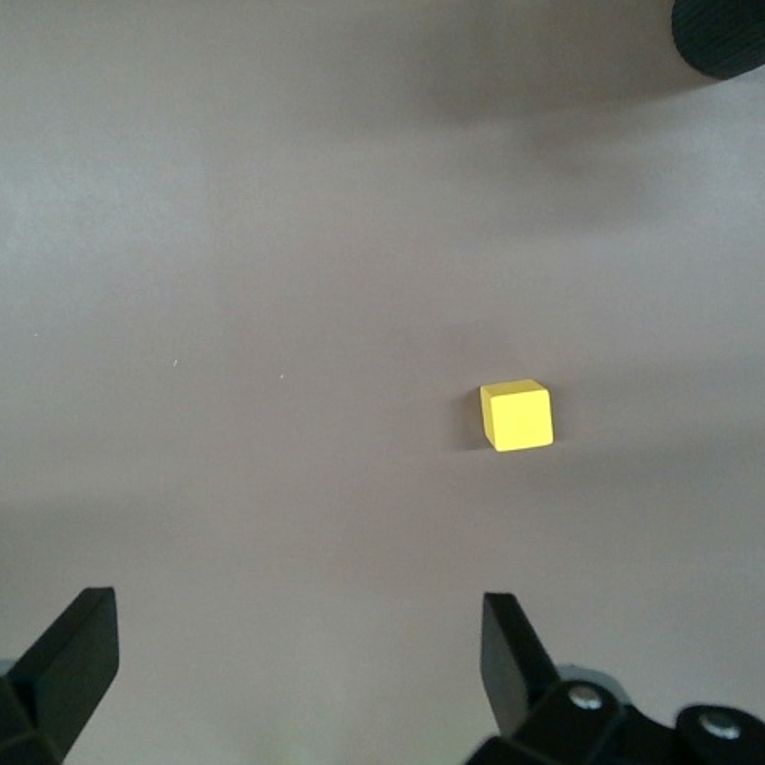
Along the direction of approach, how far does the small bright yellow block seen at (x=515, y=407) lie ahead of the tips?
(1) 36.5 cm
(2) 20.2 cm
1
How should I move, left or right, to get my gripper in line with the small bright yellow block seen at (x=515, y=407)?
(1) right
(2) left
1
